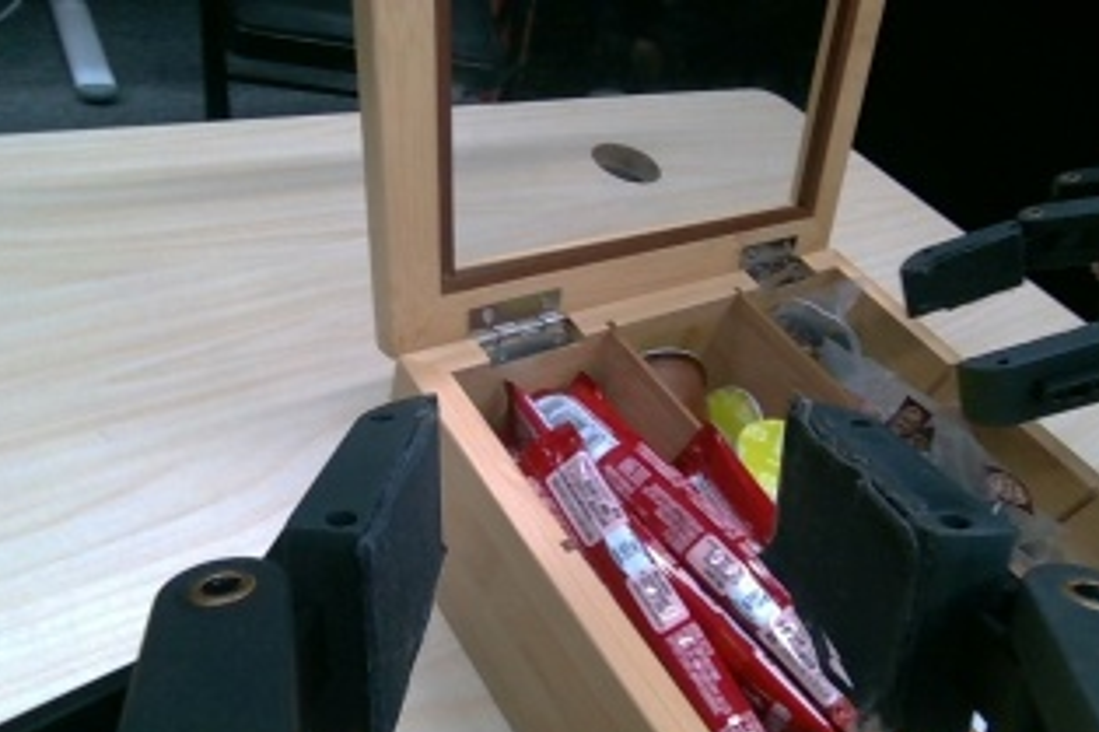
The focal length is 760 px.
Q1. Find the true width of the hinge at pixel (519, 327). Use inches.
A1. 0.8 in or so.

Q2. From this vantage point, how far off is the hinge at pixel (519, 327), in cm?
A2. 25.9 cm from the camera.

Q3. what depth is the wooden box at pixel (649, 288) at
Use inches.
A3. I'd estimate 11.5 in.

